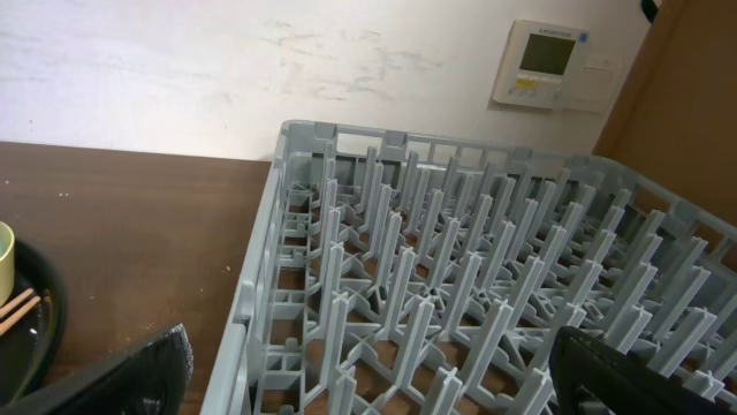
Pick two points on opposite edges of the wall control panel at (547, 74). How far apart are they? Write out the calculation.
True size ~ 12.5 cm
Opposite edges: (544, 107), (554, 24)
Size in pixels = sqrt((554 - 544)**2 + (107 - 24)**2) = 84 px
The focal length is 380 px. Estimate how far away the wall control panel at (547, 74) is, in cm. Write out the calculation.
Distance from the camera = focal length * true size / size in pixels = 380 * 12.5 / 84 = 56.5 cm
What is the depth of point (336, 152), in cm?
50.6
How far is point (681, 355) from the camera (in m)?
0.296
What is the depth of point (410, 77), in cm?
56.8
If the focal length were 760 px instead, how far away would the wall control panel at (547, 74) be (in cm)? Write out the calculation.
Distance from the camera = focal length * true size / size in pixels = 760 * 12.5 / 84 = 113.1 cm
